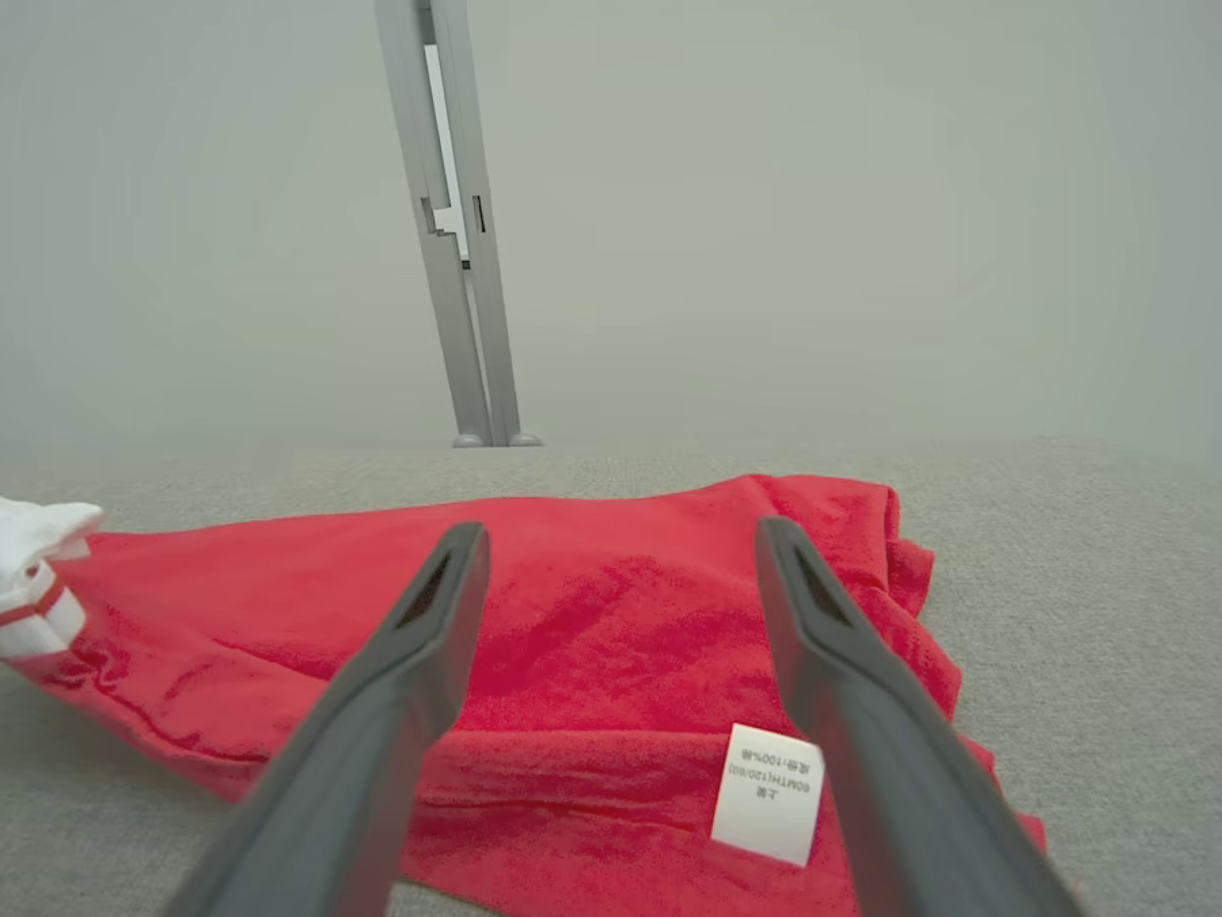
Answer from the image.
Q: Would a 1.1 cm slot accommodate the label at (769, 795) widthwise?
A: No.
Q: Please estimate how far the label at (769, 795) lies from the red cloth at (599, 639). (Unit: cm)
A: 7.7 cm.
